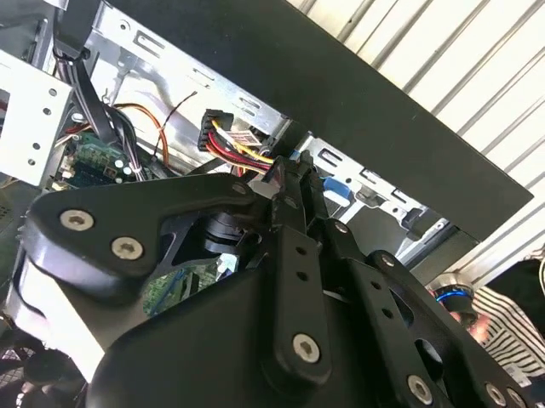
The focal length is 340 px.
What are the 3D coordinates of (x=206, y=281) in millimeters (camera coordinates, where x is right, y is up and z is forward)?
(-79, -98, 417)

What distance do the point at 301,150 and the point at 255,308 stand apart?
0.325ft

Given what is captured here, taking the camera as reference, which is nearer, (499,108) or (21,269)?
(21,269)

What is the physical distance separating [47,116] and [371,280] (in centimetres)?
15.6

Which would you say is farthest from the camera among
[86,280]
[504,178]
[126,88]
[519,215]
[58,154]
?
[519,215]

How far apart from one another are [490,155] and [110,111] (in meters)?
0.368

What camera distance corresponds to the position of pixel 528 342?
0.680m

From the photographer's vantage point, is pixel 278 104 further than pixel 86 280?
Yes

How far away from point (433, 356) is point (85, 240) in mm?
94

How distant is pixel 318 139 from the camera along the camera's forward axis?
0.156 m

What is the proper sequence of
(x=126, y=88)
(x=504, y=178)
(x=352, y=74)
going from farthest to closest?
(x=126, y=88) → (x=504, y=178) → (x=352, y=74)

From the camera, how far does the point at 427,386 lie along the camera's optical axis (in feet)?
0.219

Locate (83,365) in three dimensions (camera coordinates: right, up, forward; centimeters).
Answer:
(-3.5, -3.1, 6.3)

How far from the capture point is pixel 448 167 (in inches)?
6.35

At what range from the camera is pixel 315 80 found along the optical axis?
0.449 ft

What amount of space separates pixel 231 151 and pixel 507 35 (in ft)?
0.944

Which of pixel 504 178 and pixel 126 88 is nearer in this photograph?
pixel 504 178

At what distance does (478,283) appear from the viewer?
0.469m

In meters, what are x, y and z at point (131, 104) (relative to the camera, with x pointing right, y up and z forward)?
(-0.121, 0.086, 0.292)

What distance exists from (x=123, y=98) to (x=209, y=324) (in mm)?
297

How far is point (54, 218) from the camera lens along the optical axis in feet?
0.221

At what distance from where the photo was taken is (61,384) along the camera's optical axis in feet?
1.136

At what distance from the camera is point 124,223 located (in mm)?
75
